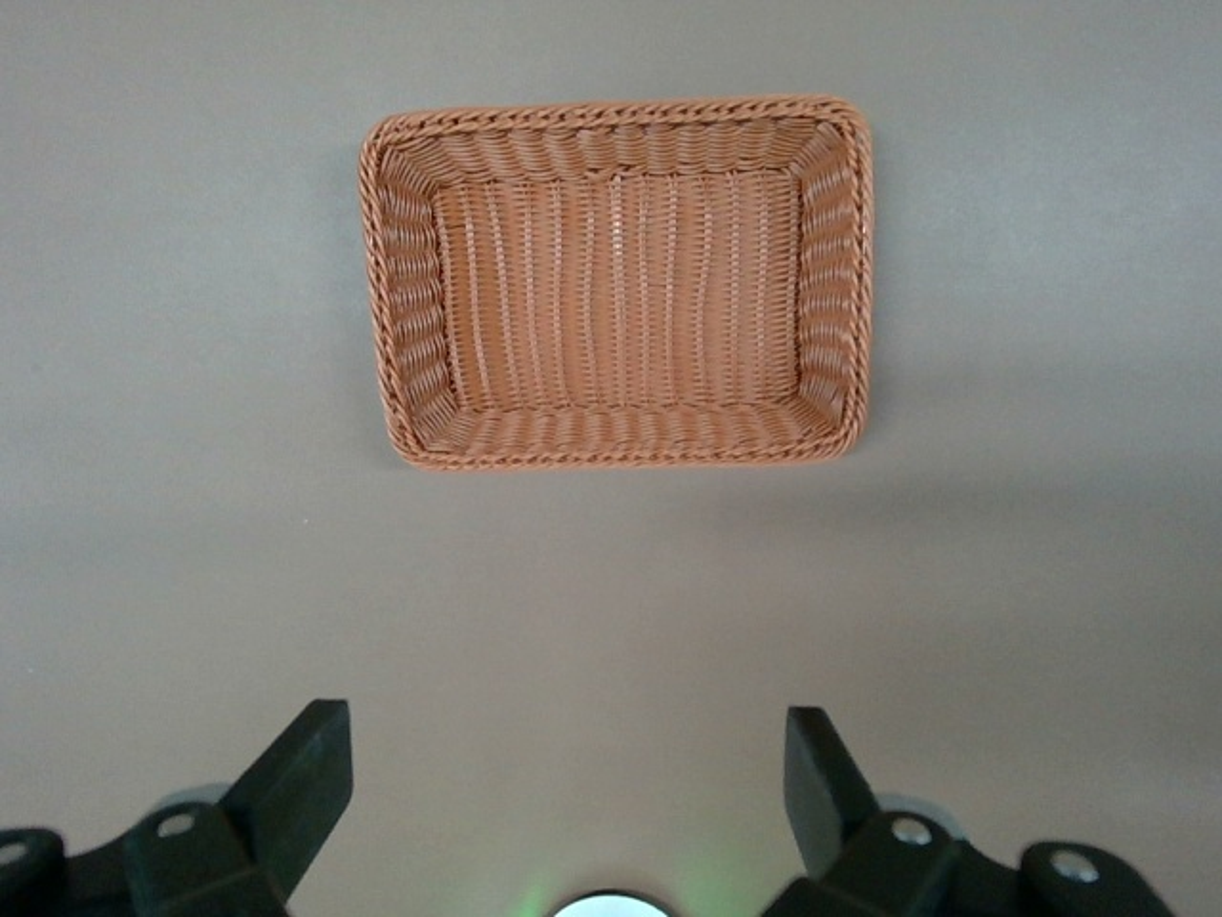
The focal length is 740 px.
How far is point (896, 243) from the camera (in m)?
0.558
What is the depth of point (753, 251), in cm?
55.6
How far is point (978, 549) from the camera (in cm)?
60.9
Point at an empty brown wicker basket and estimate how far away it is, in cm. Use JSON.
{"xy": [392, 287], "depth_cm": 52.0}
